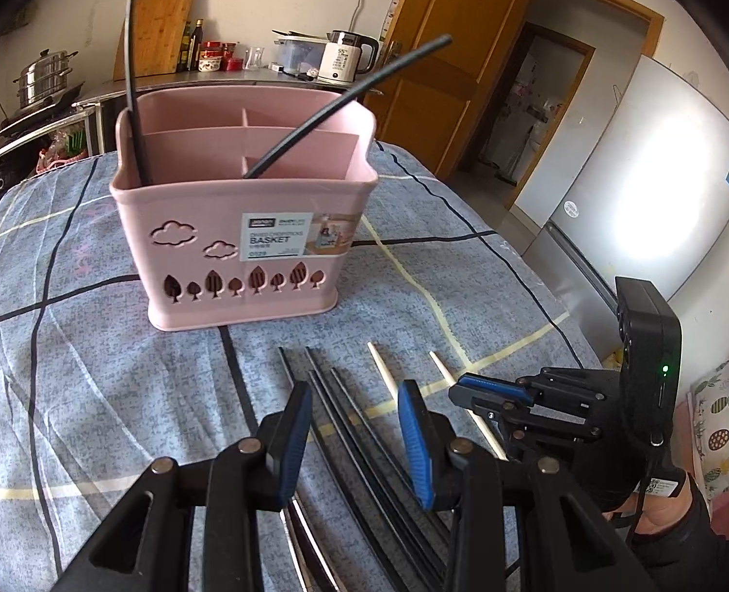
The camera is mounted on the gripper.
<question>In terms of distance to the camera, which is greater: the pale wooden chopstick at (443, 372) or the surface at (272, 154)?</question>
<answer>pale wooden chopstick at (443, 372)</answer>
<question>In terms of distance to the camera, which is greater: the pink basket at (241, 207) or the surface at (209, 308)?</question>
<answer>surface at (209, 308)</answer>
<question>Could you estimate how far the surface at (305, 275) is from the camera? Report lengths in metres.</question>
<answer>0.199</answer>
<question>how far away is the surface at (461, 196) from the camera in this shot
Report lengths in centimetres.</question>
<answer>241.7</answer>
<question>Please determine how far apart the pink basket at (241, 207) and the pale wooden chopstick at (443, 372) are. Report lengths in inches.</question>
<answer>7.0</answer>
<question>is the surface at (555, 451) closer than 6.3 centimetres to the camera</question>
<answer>no</answer>
